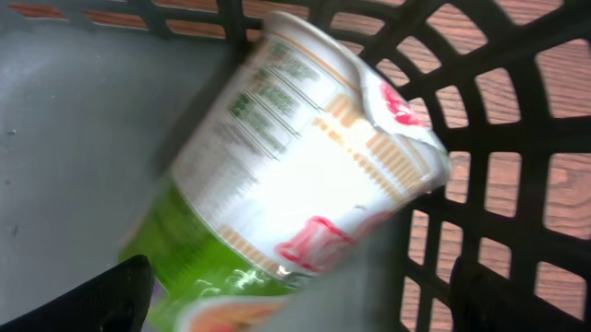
[INFO] the surface at (371, 88) depth estimate: 9.8cm
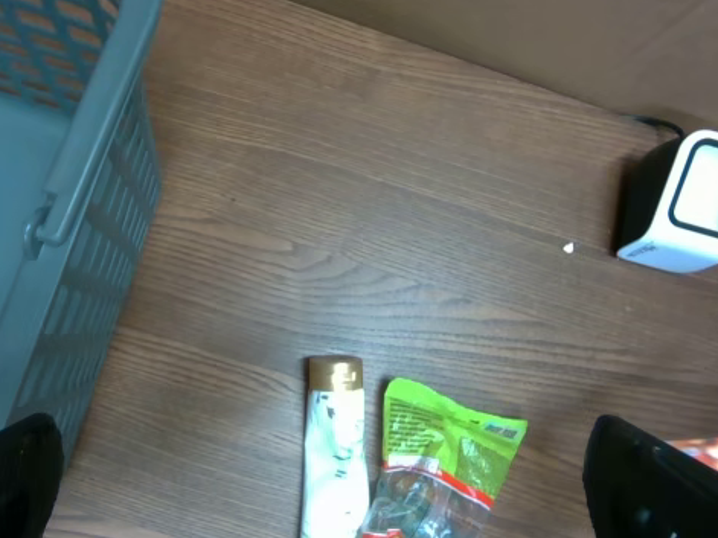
[INFO] the surface at (349, 119) depth estimate: 51.2cm
